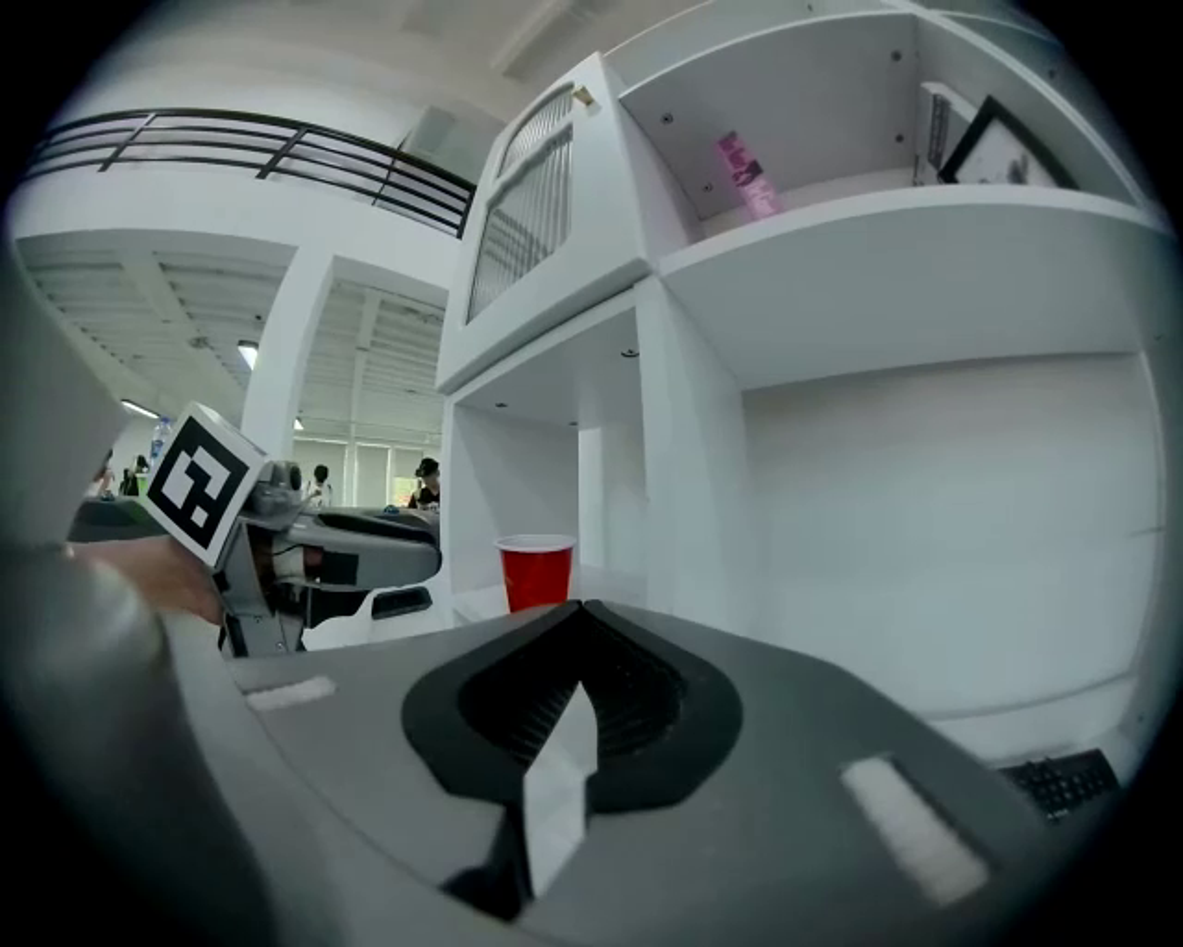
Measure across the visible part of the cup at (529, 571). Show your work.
Real size ≈ 5.7 cm
Opposite edges: (504, 576), (571, 563)
Apparent size = sqrt((571 - 504)^2 + (576 - 563)^2) = 68 px
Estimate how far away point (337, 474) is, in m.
3.34
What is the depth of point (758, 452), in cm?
33.6
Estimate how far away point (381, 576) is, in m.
0.14
